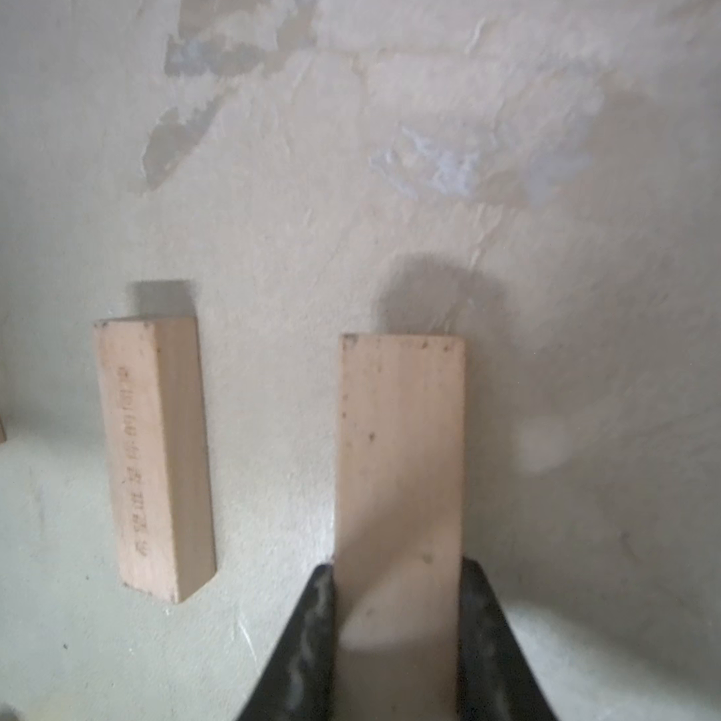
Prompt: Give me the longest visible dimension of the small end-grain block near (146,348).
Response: It's about 0.07 m long.

